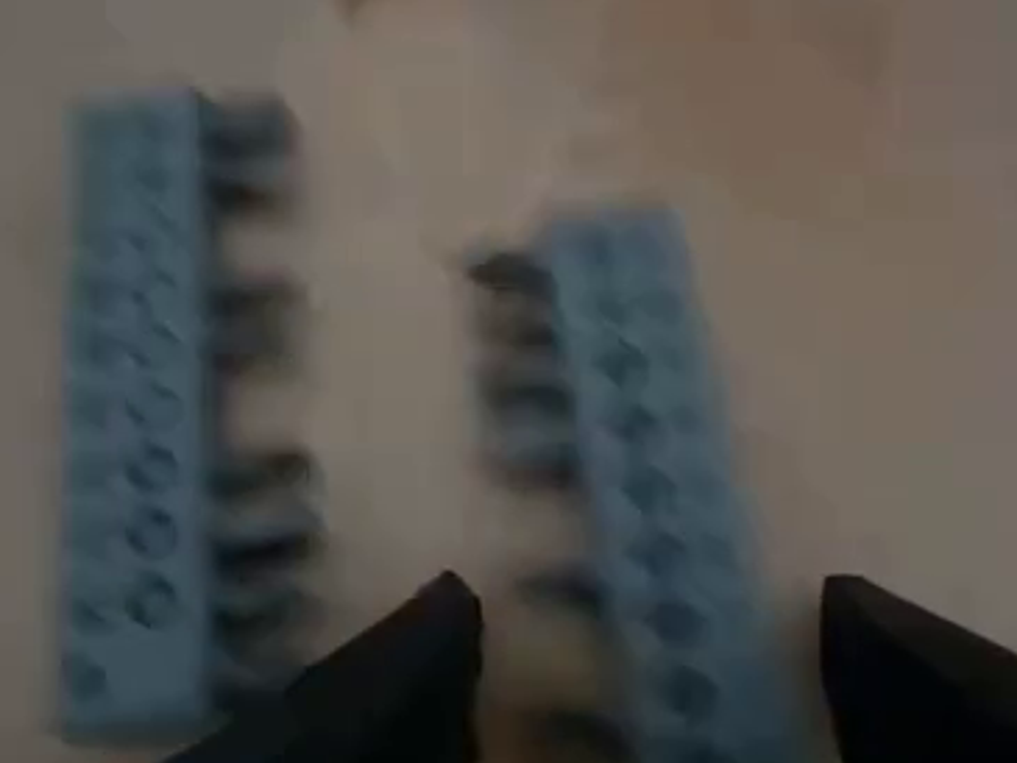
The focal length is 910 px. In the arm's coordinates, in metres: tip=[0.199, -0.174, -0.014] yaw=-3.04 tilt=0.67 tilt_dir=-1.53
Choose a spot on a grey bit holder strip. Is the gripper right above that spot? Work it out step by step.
Grey bit holder strip: at (597, 394)
Going straight down, the gripper lands at: (641, 618)
Gap right in the picture: about -0.005 m
Gap up in the picture: about 0.026 m
Picture right, in the arm's axes = (cos(yaw), sin(yaw)) = (cos(-3.04), sin(-3.04)) = (-0.995, -0.101)
Picture up, in the arm's axes = (-sin(yaw), cos(yaw)) = (0.101, -0.995)
Move = gap right * picture right + gap up * picture up = -0.005 * (-0.995, -0.101) + 0.026 * (0.101, -0.995) = (0.008, -0.025) m
Goal = tip + move = (0.199, -0.174) + (0.008, -0.025) = (0.207, -0.199) m
Distance to move = sqrt(0.008^2 + (-0.025)^2) = 0.026 m
Lined up (within 0.02 m)? 0.026 >= 0.02, so no
